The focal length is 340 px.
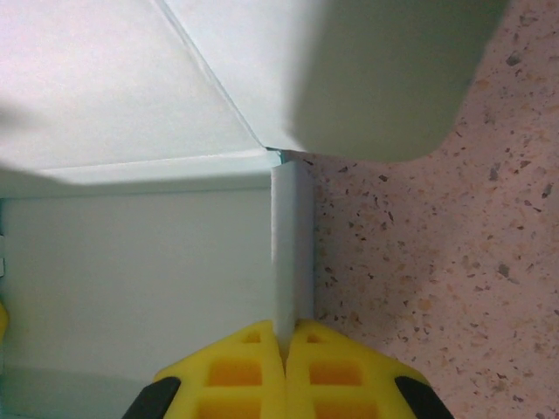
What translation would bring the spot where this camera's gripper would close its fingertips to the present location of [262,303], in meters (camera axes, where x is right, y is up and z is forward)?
(-0.008, 0.002, 0.030)

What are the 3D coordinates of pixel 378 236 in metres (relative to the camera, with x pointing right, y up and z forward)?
(0.034, -0.008, 0.119)

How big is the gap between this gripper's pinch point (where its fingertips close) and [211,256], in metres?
0.05

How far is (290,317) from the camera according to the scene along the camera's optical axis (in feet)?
0.27

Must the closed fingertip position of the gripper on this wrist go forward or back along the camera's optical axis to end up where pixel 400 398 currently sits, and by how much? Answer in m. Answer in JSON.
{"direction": "back", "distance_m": 0.037}

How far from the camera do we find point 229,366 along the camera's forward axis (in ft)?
0.23

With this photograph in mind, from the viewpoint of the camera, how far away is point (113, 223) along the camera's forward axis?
134 millimetres

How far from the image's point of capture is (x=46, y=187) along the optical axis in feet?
0.44

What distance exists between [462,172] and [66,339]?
16.4 cm

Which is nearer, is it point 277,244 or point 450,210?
point 277,244

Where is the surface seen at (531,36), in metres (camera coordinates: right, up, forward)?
(0.080, 0.056, 0.108)

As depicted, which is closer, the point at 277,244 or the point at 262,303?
the point at 277,244

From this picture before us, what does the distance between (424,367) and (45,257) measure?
153mm

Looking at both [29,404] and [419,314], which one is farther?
[29,404]

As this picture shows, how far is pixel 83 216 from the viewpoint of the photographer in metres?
0.14

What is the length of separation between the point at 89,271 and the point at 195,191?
5.6cm

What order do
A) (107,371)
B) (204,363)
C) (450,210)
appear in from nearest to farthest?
(204,363), (450,210), (107,371)

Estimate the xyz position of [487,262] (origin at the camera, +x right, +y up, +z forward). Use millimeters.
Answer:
(68, -16, 111)

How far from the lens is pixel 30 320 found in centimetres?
14.4

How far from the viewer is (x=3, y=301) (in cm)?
14.7

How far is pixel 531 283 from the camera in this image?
0.11 metres

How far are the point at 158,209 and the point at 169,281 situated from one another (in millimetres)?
27

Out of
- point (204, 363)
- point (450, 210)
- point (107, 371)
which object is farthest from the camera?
point (107, 371)

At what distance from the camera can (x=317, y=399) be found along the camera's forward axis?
0.06 metres

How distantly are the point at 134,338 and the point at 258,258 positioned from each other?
0.06 m

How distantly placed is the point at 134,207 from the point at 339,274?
82mm

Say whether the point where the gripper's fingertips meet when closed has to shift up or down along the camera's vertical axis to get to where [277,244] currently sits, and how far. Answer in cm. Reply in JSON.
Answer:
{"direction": "up", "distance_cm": 2.7}
